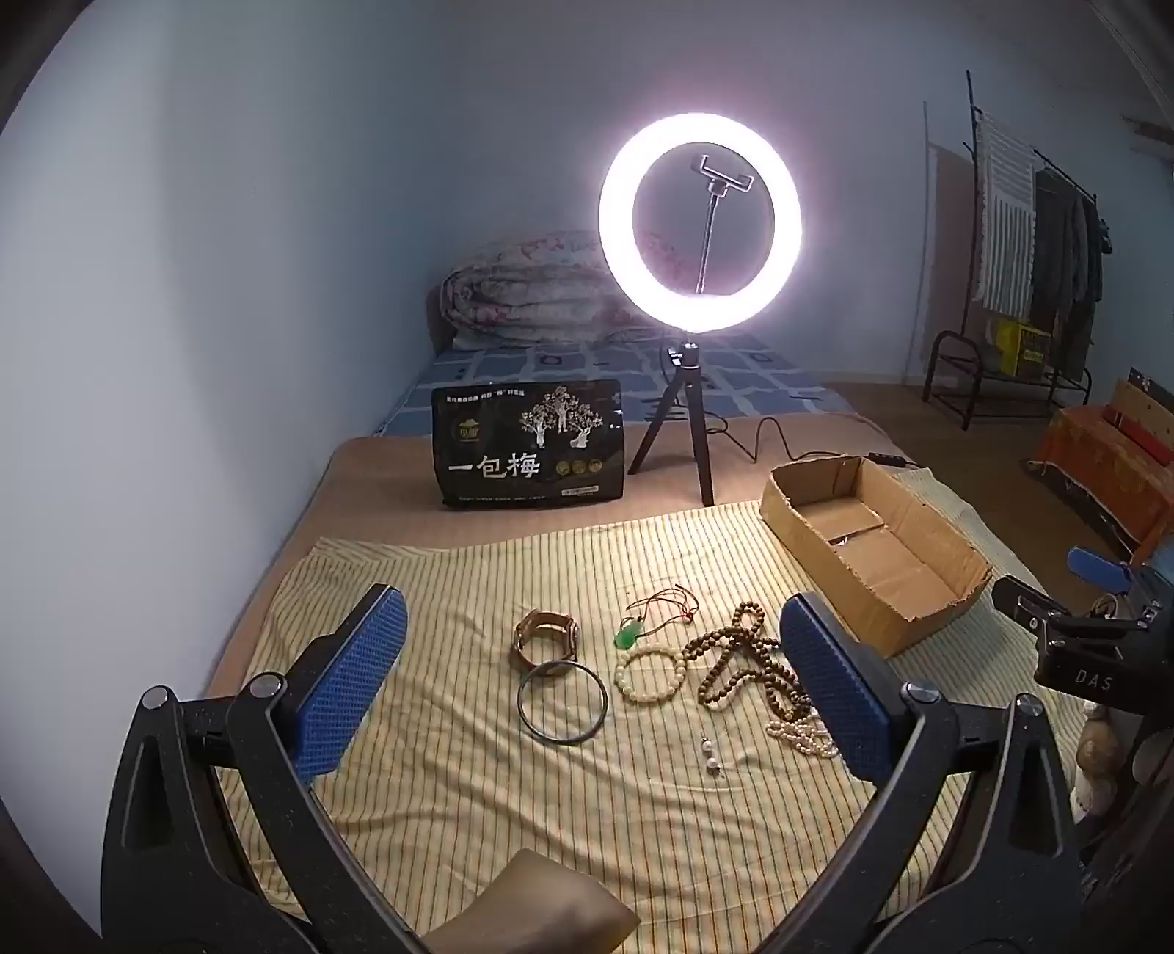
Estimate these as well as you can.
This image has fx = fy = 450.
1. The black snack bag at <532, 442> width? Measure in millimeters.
Approx. 152 millimeters
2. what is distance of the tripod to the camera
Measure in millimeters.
Approx. 537 millimeters
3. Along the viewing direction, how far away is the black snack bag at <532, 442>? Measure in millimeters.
Approx. 551 millimeters
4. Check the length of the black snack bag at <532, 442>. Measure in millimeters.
Approx. 237 millimeters
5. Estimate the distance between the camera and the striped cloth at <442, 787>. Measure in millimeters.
Approx. 257 millimeters
